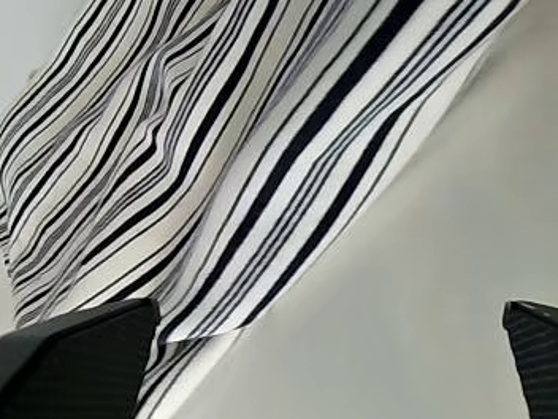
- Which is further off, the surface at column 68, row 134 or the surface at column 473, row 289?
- the surface at column 68, row 134
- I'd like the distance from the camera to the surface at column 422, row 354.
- ~132 millimetres
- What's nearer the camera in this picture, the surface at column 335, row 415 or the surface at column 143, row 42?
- the surface at column 335, row 415
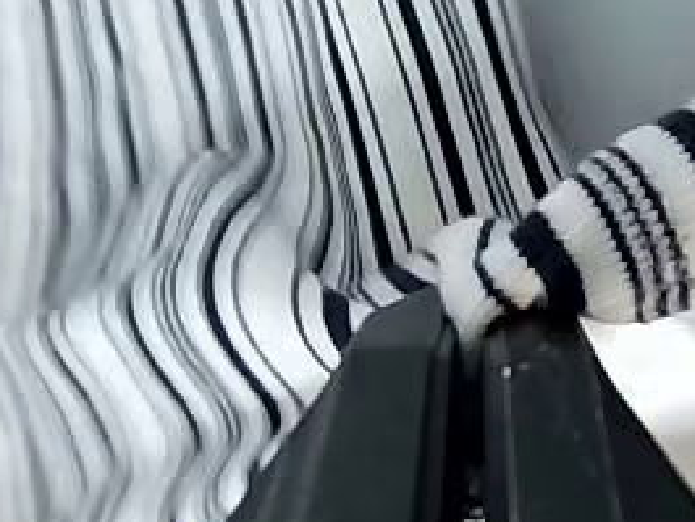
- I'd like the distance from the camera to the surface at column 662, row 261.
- ~76 millimetres
